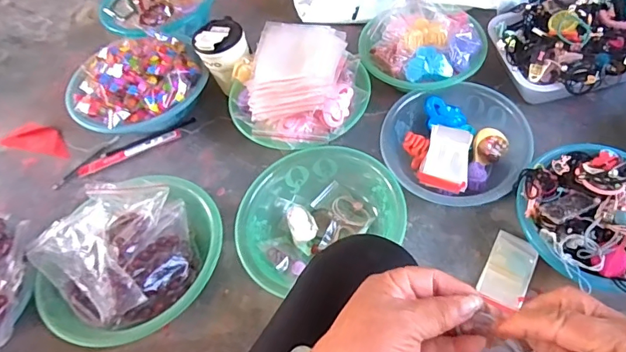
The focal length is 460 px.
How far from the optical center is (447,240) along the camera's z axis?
0.700 metres

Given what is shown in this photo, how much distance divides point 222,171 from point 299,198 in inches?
6.11

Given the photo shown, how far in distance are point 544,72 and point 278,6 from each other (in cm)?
63.3

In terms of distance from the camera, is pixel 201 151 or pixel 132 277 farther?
pixel 201 151

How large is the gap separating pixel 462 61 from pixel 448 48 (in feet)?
0.115

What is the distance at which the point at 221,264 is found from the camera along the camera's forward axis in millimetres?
751

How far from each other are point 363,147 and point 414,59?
18.3 cm

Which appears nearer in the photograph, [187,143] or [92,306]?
[92,306]

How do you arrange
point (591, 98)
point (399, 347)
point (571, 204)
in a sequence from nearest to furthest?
point (399, 347)
point (571, 204)
point (591, 98)

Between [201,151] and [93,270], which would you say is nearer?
[93,270]

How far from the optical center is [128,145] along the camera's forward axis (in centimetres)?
90.2

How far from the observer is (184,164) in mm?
884

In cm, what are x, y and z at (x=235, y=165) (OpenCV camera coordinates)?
(-12.8, -2.2, 84.6)

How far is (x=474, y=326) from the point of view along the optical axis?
1.033 feet

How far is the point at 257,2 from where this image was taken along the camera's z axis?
109.2 cm

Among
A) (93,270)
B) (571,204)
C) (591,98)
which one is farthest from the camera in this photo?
(591,98)

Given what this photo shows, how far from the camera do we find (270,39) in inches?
32.38

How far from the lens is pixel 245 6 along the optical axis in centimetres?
107.9

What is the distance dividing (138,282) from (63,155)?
0.359m

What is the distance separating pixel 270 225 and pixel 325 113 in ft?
0.639

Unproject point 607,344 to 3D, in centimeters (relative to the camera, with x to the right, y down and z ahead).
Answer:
(16.9, 9.7, 24.7)

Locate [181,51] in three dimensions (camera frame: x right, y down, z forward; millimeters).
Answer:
(-236, -236, 903)

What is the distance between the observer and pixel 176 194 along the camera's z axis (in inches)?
29.73
